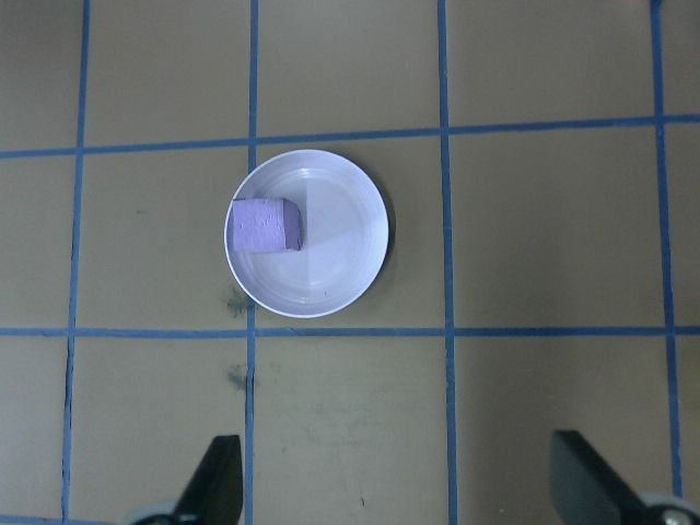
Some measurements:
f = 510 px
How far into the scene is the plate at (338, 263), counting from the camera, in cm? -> approx. 61.0 centimeters
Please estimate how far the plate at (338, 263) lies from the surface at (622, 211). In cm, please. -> approx. 33.2 centimeters
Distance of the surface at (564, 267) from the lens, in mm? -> approx. 577 millimeters
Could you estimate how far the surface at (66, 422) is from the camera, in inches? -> approx. 25.2 inches
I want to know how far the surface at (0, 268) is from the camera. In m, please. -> approx. 0.673 meters
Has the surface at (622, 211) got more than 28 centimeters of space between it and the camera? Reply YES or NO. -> YES
